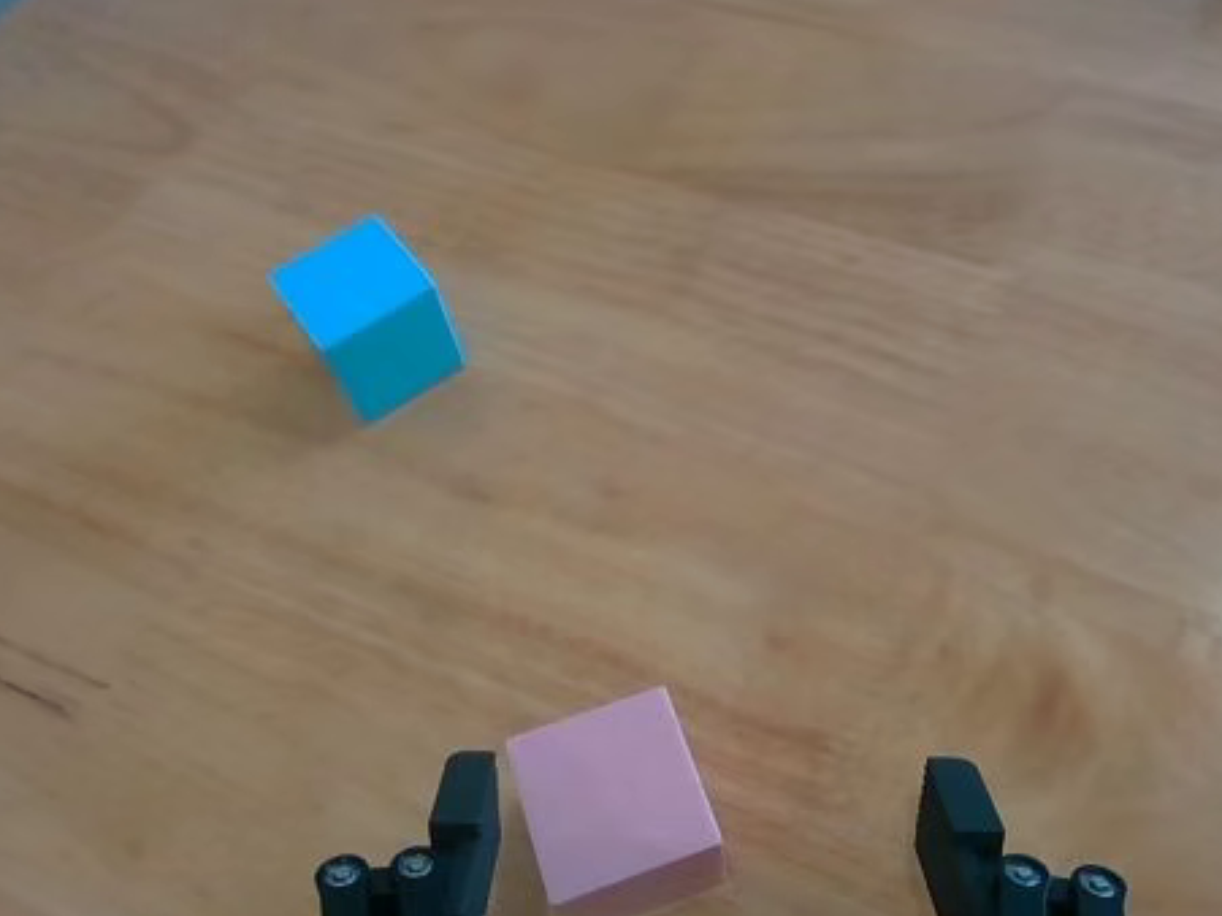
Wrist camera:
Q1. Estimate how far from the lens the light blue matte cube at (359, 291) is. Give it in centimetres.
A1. roughly 24.5cm

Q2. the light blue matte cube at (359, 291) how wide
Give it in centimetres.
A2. roughly 3.0cm

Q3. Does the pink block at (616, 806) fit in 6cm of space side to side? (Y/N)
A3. Y

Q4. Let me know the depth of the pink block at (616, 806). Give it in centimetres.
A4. roughly 17.8cm

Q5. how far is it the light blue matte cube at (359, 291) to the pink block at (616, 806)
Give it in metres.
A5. roughly 0.136m

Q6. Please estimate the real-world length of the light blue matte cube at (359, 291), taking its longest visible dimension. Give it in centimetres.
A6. roughly 4.2cm

